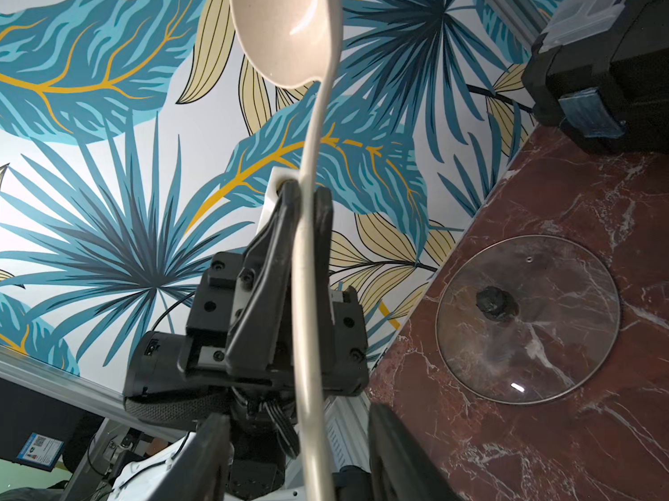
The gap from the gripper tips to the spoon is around 0.197m.
